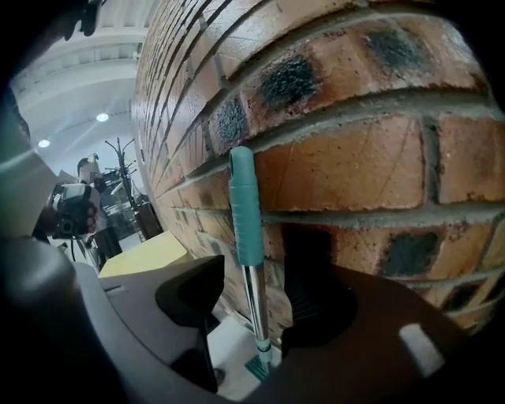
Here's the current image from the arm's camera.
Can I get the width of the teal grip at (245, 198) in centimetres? ~2.2 cm
